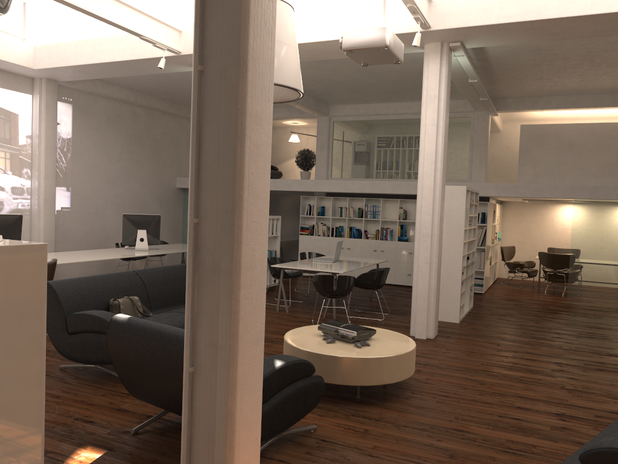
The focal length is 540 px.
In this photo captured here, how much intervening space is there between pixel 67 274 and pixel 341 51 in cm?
942

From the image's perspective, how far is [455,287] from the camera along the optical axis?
1059 cm

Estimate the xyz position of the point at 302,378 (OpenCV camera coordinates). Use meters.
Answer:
(-0.06, 1.34, 4.92)

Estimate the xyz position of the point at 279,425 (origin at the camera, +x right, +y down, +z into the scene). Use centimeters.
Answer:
(-26, 167, 461)

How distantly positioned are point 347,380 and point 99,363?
2910mm

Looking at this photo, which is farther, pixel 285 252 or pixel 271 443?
pixel 285 252

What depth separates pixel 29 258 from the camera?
2932mm

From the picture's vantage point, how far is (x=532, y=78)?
12.3 metres

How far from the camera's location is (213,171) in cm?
333

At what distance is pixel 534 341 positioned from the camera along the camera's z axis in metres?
9.33

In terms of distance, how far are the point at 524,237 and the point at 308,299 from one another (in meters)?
9.28

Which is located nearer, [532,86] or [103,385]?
[103,385]

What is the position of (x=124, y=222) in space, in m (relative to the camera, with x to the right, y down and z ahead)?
(-4.44, -0.24, 12.88)

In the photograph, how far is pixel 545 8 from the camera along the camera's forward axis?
7.62m

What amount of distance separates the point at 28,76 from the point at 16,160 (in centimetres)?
202

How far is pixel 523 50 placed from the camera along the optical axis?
10.3m

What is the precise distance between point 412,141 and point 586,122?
20.1 feet

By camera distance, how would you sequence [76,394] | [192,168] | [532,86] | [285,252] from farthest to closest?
[285,252] > [532,86] > [76,394] > [192,168]

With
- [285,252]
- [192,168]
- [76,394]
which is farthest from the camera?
[285,252]

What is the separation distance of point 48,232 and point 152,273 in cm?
642

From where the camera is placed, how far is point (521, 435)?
5.31 meters

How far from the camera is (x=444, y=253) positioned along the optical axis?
1066cm
